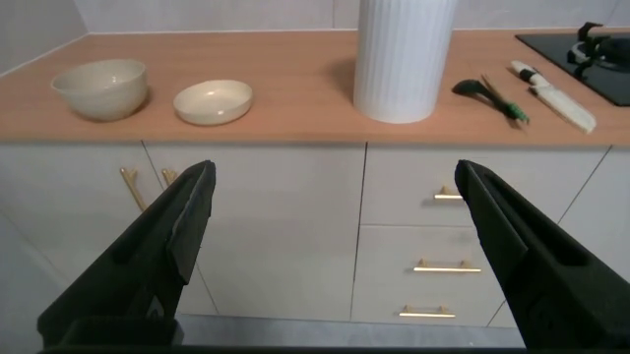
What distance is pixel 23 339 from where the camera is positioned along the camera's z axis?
819 mm

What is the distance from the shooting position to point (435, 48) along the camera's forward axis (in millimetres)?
449

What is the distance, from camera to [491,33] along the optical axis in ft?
2.935

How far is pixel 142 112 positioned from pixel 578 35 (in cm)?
100.9

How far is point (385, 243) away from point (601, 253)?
1.543 feet

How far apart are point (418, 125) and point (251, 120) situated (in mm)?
269

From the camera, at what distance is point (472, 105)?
1.847 ft

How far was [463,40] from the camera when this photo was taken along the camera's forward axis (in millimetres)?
842

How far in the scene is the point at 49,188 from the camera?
651mm

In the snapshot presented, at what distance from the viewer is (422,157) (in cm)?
54.2

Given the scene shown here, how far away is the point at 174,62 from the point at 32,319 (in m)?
0.763

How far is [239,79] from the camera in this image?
0.663 meters

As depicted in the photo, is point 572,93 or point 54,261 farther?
point 54,261

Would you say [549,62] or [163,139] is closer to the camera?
[163,139]

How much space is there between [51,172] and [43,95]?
0.488 ft

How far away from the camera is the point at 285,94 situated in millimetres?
602

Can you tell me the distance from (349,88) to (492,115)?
25.2 centimetres

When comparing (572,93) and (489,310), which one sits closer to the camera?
(572,93)

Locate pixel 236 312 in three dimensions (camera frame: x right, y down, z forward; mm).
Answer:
(-246, 427, 1011)

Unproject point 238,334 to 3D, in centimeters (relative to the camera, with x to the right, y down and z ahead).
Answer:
(-24.3, 50.6, 102.5)

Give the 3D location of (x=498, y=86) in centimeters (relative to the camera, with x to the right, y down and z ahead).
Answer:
(35.7, -17.6, 62.9)
